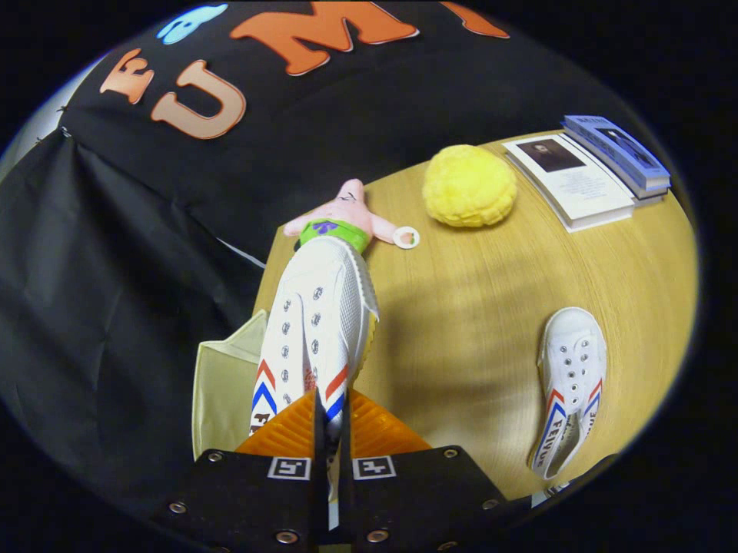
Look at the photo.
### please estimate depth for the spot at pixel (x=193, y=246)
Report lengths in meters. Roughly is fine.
0.77 m

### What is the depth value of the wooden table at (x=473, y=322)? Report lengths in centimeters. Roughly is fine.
32 cm

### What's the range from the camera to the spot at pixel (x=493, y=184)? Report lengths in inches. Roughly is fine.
12 in

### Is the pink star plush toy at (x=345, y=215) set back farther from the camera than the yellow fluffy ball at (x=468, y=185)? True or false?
true

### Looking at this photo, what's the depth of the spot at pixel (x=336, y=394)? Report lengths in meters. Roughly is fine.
0.12 m

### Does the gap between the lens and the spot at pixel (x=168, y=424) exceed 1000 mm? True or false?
false

